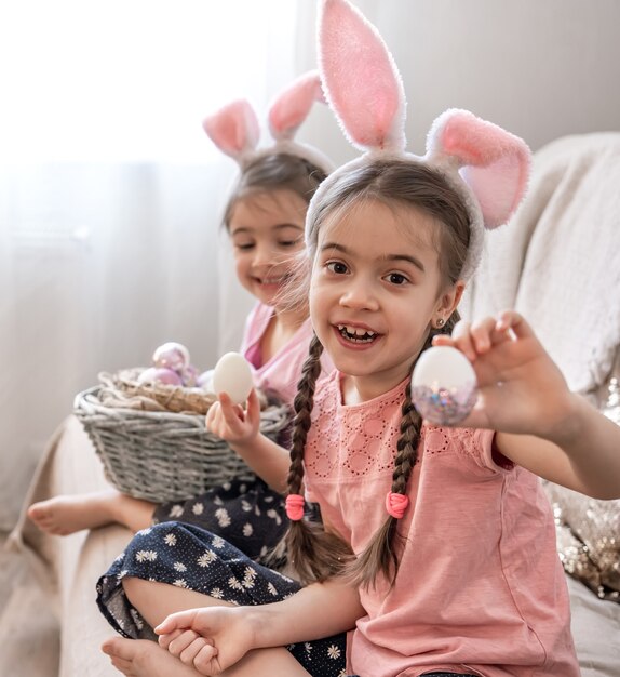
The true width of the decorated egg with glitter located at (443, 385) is 2 inches.
